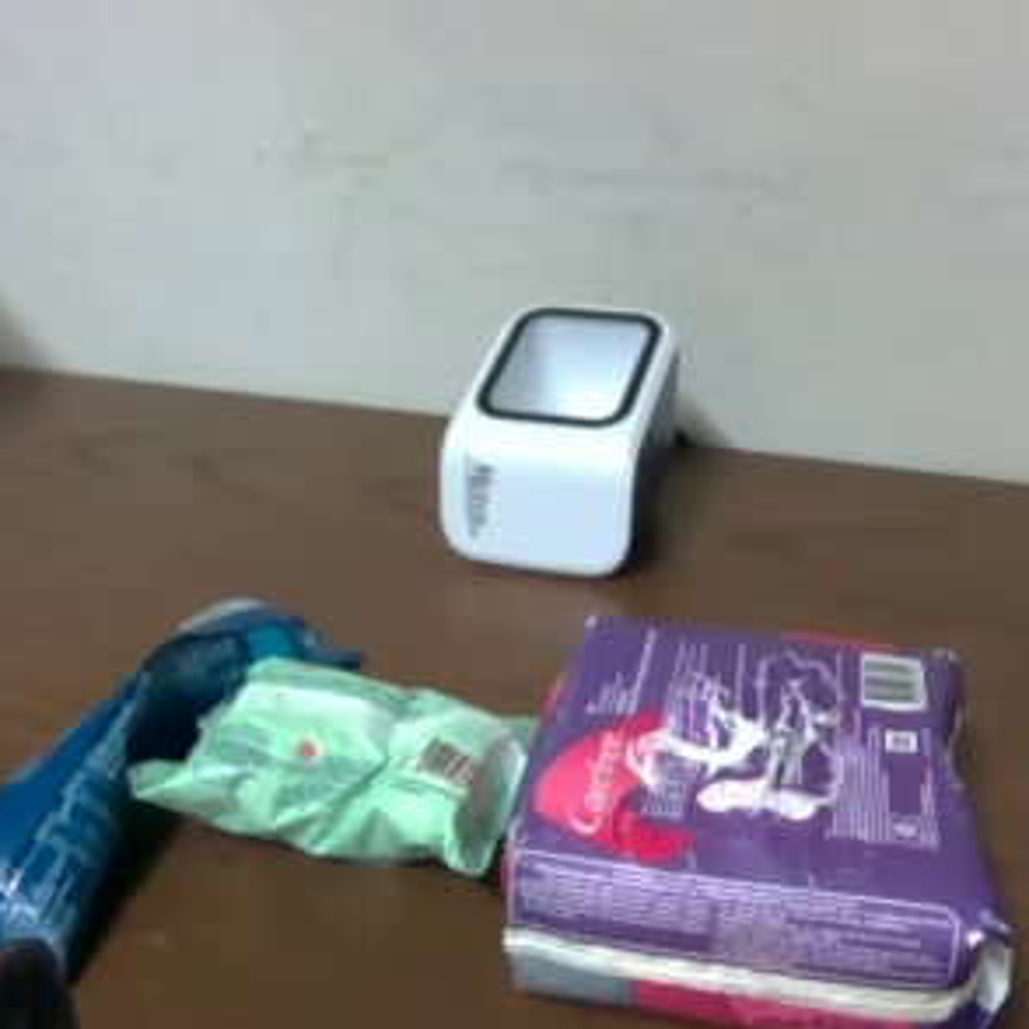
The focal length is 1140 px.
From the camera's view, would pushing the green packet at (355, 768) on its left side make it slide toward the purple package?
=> yes
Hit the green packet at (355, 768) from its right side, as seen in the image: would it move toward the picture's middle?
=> no
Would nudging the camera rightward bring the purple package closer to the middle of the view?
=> yes
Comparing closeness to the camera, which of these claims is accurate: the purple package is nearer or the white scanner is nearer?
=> the purple package is nearer
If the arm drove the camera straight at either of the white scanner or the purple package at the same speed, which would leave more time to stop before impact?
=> the white scanner
